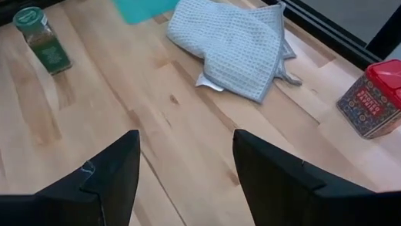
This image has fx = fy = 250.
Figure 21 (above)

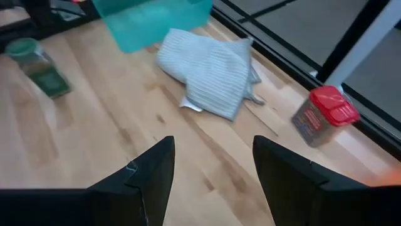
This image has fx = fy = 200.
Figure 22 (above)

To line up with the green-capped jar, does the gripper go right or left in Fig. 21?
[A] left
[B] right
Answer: [A]
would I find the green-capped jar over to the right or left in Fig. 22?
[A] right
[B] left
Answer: [B]
